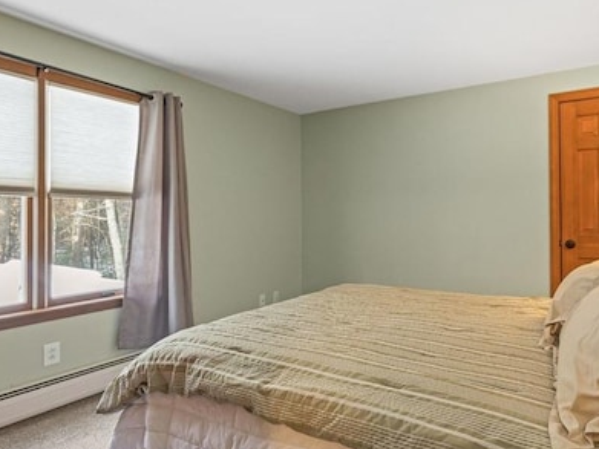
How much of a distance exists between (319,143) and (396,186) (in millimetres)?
1077

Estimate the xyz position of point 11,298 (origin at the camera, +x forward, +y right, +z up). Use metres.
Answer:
(2.78, -1.71, -0.44)

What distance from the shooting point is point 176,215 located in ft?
10.8

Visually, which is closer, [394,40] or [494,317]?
[494,317]

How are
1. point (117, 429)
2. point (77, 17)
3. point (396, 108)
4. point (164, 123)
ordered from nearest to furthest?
point (117, 429)
point (77, 17)
point (164, 123)
point (396, 108)

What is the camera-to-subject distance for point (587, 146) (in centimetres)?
289

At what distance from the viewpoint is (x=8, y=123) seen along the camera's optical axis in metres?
2.70

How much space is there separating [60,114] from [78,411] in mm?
1905

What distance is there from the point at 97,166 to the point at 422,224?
8.91ft

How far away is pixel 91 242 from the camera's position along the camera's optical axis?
124 inches

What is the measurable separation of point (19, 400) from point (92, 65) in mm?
2167

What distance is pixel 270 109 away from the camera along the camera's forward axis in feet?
14.2

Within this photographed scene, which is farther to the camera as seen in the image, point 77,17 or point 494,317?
point 77,17

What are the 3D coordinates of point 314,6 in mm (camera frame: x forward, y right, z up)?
(2285, 103, 1246)

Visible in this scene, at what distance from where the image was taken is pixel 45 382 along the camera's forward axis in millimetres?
2818

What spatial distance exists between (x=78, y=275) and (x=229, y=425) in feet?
6.40

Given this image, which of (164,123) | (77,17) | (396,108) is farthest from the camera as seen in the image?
(396,108)

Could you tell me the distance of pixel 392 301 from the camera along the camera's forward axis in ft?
8.26

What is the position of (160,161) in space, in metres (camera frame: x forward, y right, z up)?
(3.25, -1.02, 0.48)

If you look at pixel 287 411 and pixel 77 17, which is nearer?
pixel 287 411

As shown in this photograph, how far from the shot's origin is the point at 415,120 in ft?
12.4

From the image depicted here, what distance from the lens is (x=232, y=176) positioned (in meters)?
3.97

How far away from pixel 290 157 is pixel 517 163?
2.38 m
